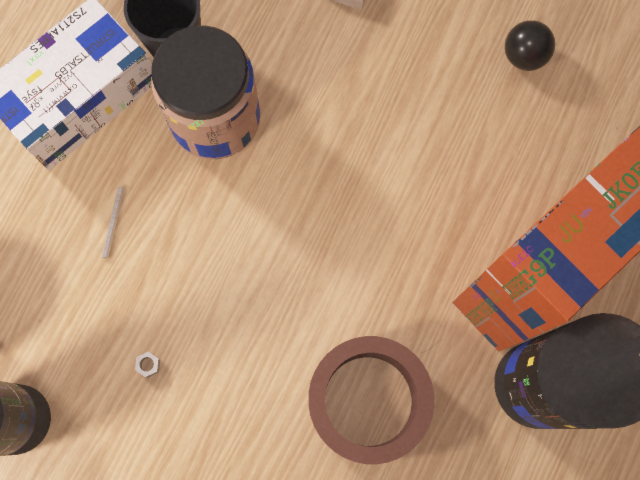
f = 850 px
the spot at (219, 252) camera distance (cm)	77.3
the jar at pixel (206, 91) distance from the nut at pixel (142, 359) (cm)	24.0
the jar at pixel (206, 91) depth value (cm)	68.8
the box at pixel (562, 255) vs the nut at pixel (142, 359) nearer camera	box
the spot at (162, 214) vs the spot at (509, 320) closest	spot at (509, 320)
